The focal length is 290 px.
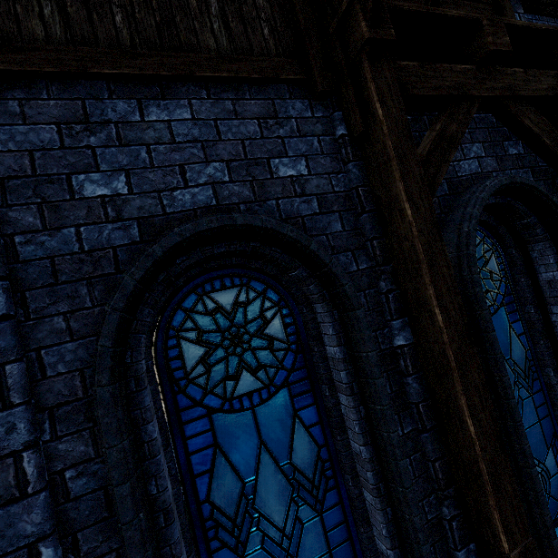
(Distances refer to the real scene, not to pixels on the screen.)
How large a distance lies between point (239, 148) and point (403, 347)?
2161mm

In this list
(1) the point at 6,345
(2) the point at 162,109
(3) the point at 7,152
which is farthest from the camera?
(2) the point at 162,109

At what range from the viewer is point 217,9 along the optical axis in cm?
242

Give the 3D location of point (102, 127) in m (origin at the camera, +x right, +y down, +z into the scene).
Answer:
(-1.24, -1.07, 2.03)

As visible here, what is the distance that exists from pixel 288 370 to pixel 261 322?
0.50 metres

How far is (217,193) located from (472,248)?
7.56ft

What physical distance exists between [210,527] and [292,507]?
0.69 metres

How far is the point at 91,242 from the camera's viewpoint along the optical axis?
1907 mm

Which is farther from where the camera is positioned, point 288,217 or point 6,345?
point 288,217

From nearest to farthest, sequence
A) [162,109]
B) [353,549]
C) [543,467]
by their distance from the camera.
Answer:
[162,109], [353,549], [543,467]

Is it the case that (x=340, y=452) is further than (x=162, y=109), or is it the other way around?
(x=340, y=452)

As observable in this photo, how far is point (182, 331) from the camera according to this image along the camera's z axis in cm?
238

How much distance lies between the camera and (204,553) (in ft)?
7.24

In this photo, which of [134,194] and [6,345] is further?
[134,194]

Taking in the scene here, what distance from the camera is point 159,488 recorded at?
5.84 ft

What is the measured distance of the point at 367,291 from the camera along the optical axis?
2549mm

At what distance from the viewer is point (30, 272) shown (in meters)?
1.77

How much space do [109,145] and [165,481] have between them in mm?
2268

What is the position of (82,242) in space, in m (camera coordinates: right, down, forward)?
(-1.29, -0.24, 1.89)

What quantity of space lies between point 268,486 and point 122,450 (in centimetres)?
139

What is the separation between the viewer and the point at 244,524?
2326 millimetres

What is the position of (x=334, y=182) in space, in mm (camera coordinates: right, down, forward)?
(496, -862, 2604)

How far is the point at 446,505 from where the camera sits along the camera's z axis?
7.94 ft
